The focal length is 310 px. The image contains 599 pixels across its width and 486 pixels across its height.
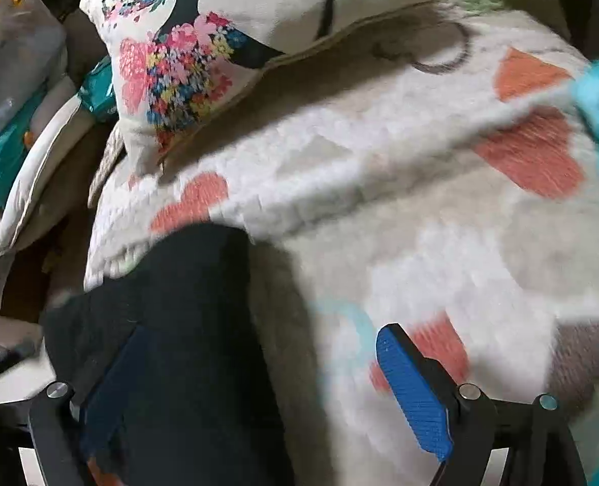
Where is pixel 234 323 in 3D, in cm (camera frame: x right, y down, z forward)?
(-3.6, 4.6, 16.9)

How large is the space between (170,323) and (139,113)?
234mm

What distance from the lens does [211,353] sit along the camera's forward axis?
0.155 m

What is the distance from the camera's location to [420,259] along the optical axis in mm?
204

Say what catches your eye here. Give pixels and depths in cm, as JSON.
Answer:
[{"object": "cushion", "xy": [247, 26], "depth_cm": 22.7}]

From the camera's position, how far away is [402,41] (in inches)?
11.11

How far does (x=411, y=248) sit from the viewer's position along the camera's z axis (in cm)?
20.9

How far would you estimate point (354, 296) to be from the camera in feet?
0.697

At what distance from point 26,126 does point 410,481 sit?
2.586 feet

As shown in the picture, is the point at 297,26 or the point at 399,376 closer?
the point at 399,376

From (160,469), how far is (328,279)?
172 millimetres

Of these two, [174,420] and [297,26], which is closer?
[174,420]

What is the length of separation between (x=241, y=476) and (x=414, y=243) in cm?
18.3

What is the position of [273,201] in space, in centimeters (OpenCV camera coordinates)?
(-2.0, -3.2, 23.9)

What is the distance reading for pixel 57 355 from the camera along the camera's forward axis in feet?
0.601

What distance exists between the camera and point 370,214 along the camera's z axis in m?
0.227

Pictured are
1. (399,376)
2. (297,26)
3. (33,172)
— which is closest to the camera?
(399,376)

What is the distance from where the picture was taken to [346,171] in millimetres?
220
